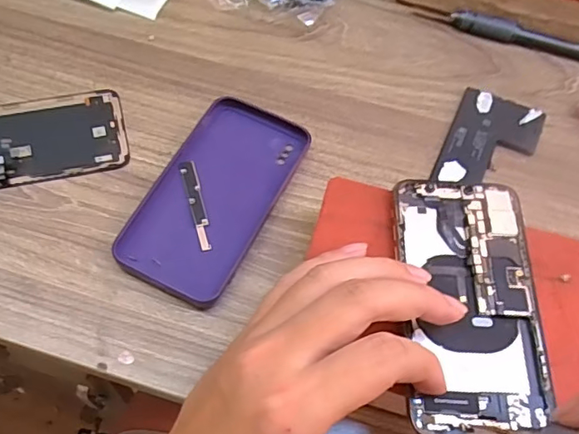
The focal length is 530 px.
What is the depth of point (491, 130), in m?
0.359
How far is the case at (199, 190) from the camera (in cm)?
33.8
